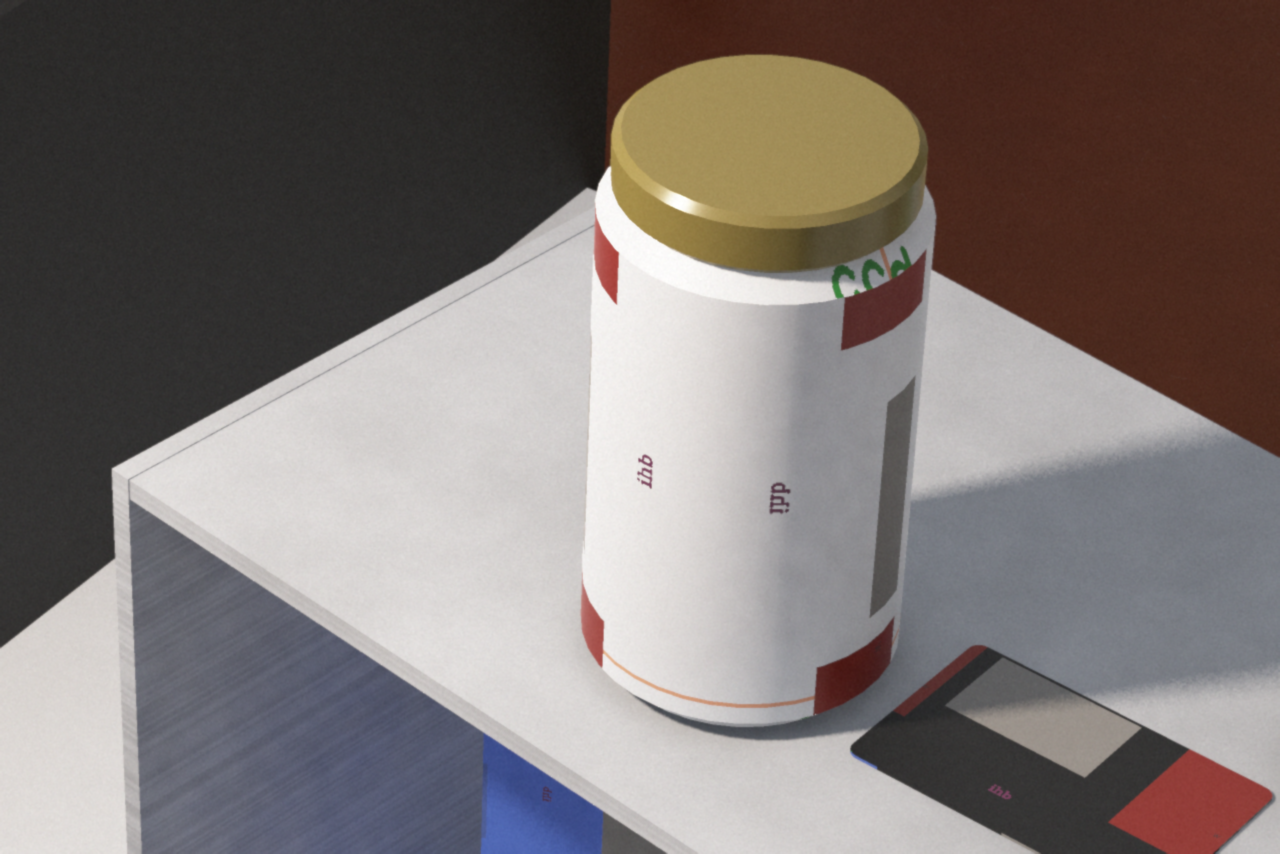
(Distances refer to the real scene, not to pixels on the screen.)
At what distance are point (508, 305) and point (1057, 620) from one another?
0.19 m

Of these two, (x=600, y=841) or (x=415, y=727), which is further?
(x=415, y=727)

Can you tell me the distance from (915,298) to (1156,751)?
0.433 feet

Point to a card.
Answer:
[1055,765]

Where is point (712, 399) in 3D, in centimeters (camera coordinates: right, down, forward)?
(1.6, -0.6, 102.5)

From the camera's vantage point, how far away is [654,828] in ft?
3.47

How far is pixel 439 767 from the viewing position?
4.321ft

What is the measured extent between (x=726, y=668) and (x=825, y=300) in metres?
0.10

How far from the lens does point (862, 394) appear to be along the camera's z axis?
103.1 centimetres

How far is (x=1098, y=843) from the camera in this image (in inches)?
41.56

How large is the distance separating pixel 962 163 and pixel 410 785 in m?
2.15

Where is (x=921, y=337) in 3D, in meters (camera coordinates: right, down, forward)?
(0.064, -0.020, 1.045)

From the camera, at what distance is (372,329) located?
1.21 m

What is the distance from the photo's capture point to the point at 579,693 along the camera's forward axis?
1094 mm

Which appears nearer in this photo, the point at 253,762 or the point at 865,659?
the point at 865,659

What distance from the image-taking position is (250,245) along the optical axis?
1.56m

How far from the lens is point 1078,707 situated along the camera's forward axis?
1.09 m

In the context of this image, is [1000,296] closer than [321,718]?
No
